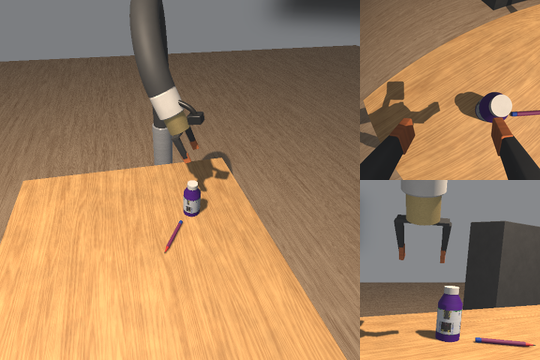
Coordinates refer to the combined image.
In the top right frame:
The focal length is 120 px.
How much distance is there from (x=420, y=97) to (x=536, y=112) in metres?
0.27

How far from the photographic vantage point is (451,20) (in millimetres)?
1055

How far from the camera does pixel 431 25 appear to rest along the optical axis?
1.06 metres

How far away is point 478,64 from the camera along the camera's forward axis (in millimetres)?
276

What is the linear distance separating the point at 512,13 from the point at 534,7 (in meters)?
0.12

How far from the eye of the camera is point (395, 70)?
1.00 metres

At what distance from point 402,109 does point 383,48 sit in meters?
1.08

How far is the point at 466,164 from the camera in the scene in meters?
0.23

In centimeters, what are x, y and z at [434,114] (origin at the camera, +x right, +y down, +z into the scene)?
(-3.3, 5.3, 26.2)

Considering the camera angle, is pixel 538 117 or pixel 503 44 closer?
pixel 538 117

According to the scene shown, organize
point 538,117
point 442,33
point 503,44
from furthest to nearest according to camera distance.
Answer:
point 442,33
point 503,44
point 538,117

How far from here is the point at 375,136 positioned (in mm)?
893

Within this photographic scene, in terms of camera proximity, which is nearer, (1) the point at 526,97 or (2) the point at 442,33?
(1) the point at 526,97

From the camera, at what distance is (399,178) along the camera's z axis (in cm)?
80.0

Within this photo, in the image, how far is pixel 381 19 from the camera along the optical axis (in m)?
1.18

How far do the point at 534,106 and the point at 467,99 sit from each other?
162mm

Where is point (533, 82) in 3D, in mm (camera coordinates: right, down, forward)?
(204, -17, 254)
